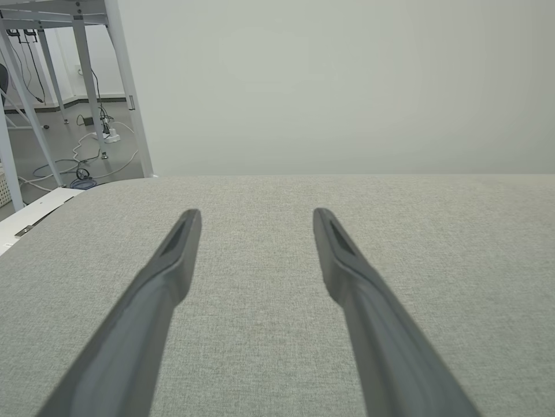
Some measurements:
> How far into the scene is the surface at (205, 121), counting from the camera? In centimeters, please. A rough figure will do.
about 68 centimeters
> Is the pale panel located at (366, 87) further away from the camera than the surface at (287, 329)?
yes
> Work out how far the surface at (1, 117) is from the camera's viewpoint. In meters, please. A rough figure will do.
about 0.79 meters
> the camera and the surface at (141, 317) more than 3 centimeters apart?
yes
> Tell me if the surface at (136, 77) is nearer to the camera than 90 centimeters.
yes
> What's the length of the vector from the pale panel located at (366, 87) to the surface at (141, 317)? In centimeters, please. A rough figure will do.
about 70 centimeters
